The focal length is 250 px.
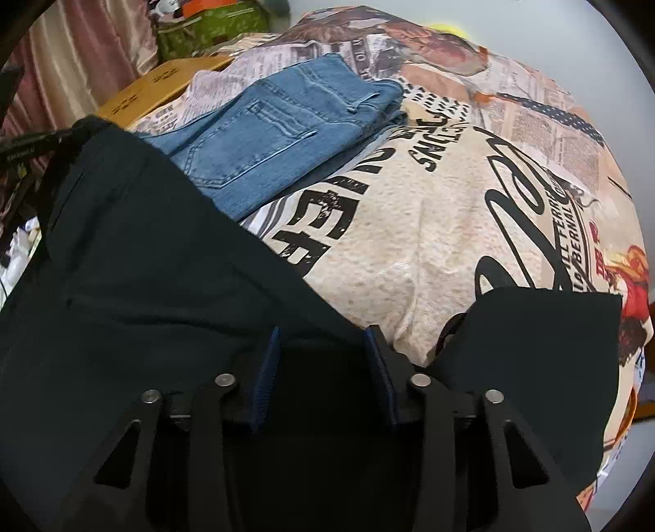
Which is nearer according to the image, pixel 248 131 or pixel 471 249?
pixel 471 249

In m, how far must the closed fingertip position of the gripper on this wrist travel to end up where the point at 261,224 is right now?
0.09

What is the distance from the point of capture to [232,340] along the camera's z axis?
0.359 feet

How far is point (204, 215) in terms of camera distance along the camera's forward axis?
0.14 metres

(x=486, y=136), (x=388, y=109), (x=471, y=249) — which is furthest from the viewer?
(x=388, y=109)

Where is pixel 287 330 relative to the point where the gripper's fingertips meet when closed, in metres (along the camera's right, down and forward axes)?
(-0.016, -0.011, -0.019)

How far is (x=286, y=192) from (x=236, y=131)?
13.0cm

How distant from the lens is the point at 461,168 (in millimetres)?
142

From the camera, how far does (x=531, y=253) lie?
0.363ft

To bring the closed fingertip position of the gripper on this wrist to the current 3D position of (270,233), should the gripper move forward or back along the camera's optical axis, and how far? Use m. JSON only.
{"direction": "forward", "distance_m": 0.024}

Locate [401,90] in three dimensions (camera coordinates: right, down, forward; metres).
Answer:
(0.096, -0.214, 0.229)

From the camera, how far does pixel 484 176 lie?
0.444 feet

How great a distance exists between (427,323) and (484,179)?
0.357 ft

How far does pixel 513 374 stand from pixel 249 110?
34.6 cm

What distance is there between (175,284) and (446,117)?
34.9 centimetres

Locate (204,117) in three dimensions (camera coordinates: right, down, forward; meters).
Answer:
(-0.151, -0.203, 0.260)

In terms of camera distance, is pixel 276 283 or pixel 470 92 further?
pixel 470 92

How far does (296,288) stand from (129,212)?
0.439ft

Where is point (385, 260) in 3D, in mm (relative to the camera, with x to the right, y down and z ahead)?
(30, -6, 113)

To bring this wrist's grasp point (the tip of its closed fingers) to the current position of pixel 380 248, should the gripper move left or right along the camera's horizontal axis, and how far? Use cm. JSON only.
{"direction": "right", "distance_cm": 2.7}

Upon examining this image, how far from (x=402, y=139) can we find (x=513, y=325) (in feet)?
0.49

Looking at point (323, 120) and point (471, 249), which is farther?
point (323, 120)

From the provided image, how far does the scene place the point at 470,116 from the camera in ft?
0.84

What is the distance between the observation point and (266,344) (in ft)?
0.31

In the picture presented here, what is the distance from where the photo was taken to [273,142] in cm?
22.3

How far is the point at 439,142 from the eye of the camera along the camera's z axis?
0.16 metres

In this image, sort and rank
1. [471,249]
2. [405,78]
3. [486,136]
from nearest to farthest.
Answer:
1. [471,249]
2. [486,136]
3. [405,78]
